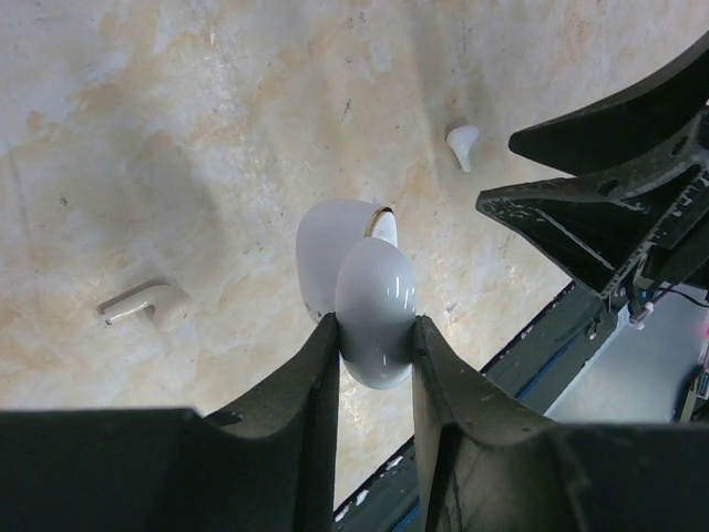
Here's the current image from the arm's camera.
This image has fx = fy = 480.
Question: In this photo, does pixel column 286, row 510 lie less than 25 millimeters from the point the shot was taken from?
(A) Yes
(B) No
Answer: B

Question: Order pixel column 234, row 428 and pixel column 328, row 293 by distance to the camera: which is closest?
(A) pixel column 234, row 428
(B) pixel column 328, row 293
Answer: A

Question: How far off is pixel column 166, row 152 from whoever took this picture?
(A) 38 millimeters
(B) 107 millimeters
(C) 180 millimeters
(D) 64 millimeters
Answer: C

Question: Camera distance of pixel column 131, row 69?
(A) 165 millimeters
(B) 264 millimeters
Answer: A

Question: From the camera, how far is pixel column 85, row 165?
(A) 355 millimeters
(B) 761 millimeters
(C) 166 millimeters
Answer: C

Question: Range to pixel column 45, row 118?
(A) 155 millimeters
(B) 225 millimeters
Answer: A

